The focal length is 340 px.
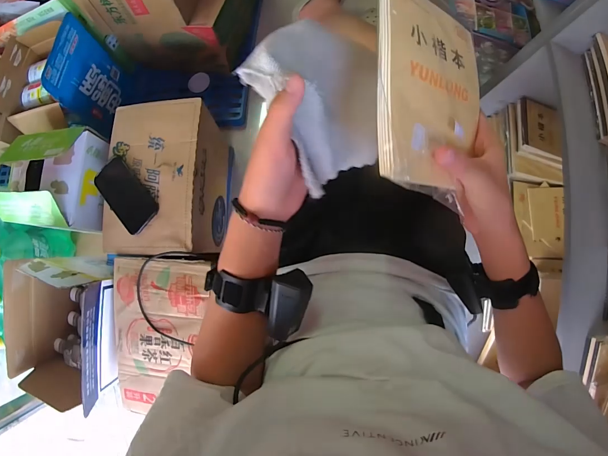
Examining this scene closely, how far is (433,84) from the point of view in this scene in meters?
0.243

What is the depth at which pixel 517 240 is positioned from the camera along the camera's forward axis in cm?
27.9

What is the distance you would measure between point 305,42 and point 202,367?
33.2 centimetres

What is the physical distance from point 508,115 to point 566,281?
51.8 cm

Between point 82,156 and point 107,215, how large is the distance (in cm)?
12.8

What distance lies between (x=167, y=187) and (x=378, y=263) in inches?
15.87

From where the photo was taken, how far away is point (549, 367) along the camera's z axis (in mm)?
303

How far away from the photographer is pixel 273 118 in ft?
0.768

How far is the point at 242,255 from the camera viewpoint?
11.94 inches

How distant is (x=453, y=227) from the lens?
1.178 ft

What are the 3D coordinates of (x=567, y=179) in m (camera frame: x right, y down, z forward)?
(0.405, -0.082, 0.413)

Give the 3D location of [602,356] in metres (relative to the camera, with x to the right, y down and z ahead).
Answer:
(0.443, 0.196, 0.341)

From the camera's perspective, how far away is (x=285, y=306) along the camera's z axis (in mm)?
308

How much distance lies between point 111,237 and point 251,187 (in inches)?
17.79

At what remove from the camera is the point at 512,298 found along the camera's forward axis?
30.2 cm

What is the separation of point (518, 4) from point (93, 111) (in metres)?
1.415

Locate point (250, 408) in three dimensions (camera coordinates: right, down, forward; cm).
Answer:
(-5.0, 15.3, 26.3)

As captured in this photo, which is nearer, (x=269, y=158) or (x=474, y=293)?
(x=269, y=158)

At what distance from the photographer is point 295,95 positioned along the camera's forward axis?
0.226 m
